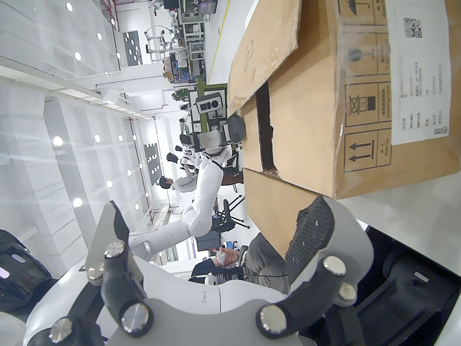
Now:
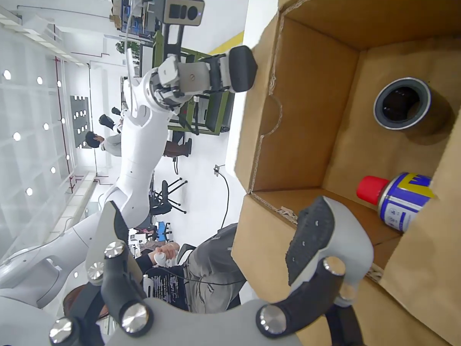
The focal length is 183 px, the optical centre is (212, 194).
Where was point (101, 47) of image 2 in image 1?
[161, 101]
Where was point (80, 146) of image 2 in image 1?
[155, 184]
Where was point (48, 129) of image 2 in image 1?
[130, 174]
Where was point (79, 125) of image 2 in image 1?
[153, 167]
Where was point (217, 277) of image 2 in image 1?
[271, 268]
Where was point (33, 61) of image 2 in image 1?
[114, 124]
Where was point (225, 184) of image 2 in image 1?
hidden
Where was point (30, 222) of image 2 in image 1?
hidden
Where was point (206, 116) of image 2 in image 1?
hidden
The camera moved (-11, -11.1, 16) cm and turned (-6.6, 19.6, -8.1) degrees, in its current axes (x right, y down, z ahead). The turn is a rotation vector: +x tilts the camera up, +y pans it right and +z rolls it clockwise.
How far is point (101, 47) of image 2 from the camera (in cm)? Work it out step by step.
Same point in image 1: (161, 101)
Lens distortion: too large to triangulate
Depth by eye: about 492.4 cm
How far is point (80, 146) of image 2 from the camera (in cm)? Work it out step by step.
Same point in image 1: (155, 184)
Lens distortion: small
With the camera's turn undone = (155, 184) rotated by (6.6, -19.6, 8.1) degrees = (77, 144)
Shift in x = 77 - 80 = -3 px, too small to triangulate
Depth by eye: about 550.4 cm
